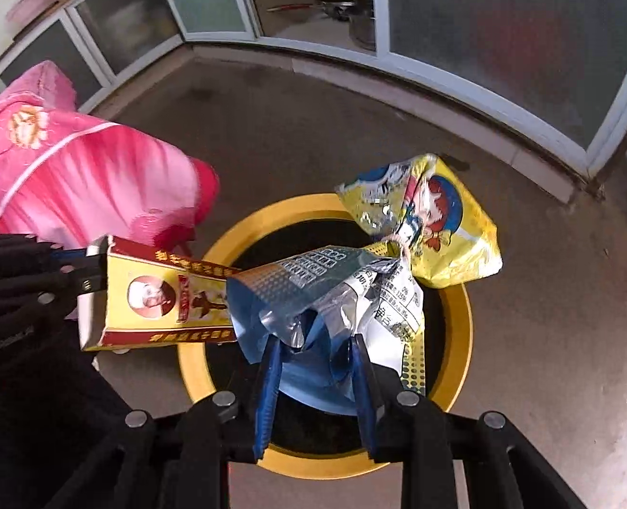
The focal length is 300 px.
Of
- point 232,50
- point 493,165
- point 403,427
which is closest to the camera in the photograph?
point 403,427

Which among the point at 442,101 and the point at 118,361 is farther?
the point at 442,101

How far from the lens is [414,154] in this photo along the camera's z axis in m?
0.675

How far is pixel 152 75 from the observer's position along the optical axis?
1.153m

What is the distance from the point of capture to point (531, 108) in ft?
1.493

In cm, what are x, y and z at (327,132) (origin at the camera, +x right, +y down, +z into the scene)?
(3.8, -33.3, 75.4)

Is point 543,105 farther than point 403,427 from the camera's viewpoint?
Yes

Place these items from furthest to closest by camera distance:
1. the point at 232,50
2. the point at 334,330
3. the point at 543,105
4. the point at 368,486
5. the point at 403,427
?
the point at 232,50, the point at 543,105, the point at 368,486, the point at 334,330, the point at 403,427

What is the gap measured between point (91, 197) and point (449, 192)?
310 millimetres

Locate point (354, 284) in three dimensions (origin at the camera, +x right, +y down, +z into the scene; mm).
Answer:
(15, 11, 105)

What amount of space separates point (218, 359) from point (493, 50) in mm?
732

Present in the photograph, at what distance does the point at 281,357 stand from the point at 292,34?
3.670ft

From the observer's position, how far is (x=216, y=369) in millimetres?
262

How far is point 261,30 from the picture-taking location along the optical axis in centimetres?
84.4

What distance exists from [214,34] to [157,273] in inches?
52.51

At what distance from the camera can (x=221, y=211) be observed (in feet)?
2.258

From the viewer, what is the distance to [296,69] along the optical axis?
36.05 inches

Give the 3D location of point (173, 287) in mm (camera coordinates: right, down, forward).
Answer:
(-75, 17, 145)

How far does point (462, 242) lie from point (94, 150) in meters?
0.315

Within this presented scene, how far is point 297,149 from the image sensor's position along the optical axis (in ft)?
2.431

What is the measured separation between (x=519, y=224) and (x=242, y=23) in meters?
1.122

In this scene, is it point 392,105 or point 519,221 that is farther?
point 392,105

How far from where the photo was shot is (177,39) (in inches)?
44.11
